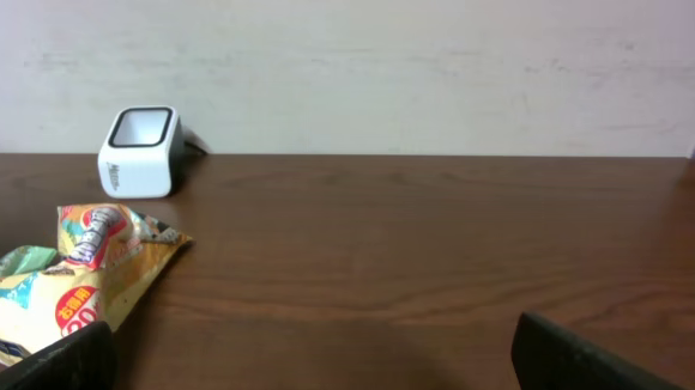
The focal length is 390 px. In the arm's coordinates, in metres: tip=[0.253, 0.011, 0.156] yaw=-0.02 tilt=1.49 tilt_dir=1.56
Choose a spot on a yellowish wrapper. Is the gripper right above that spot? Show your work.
Yellowish wrapper: at (14, 312)
Spot straight below the gripper: below the image
Gap right in the image ≈ -0.176 m
Gap up in the image ≈ 0.101 m
Image right, in the arm's axes = (cos(yaw), sin(yaw)) = (cos(-0.02), sin(-0.02)) = (1.000, -0.020)
Image up, in the arm's axes = (-sin(yaw), cos(yaw)) = (0.020, 1.000)
Move = gap right × image right + gap up × image up = -0.176 × (1.000, -0.020) + 0.101 × (0.020, 1.000) = (-0.174, 0.105) m
Goal = tip + move = (0.253, 0.011) + (-0.174, 0.105) = (0.079, 0.116) m
Distance to move = √((-0.174)² + 0.105²) = 0.203 m
Lined up (within 0.02 m)? 0.203 ≥ 0.02, so no
